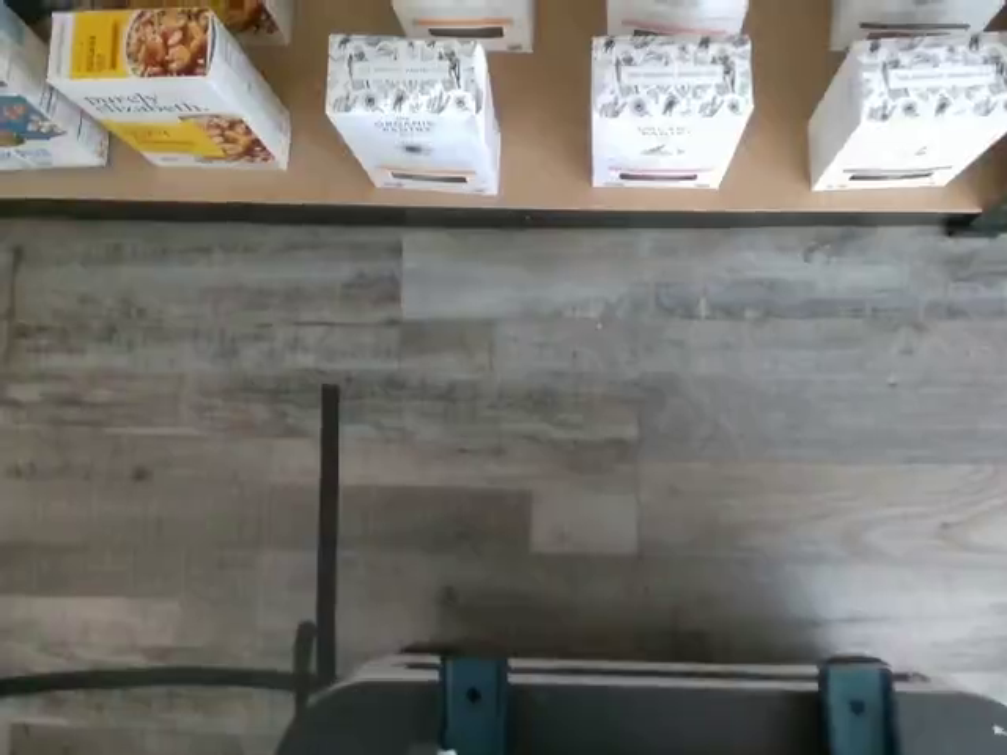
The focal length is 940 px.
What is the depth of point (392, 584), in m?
0.948
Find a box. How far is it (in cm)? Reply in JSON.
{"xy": [169, 82], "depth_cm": 73.8}
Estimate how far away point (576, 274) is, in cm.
97.0
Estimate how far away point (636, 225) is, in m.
0.962
